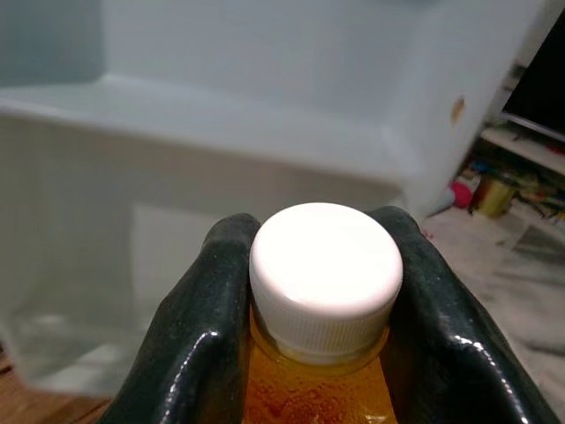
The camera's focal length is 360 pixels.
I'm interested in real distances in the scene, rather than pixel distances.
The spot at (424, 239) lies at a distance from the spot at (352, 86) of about 22.4 cm.
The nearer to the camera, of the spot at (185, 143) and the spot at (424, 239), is the spot at (424, 239).
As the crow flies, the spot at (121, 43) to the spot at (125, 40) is 0.5 cm.
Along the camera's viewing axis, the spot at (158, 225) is 36.3 cm out.
